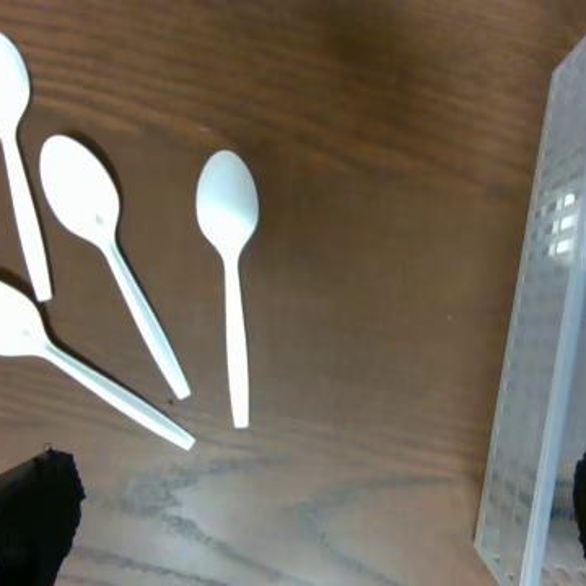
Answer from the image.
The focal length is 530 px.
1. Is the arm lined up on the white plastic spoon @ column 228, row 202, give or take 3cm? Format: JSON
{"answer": false}
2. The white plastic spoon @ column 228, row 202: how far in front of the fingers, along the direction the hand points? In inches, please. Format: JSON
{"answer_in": 9.5}
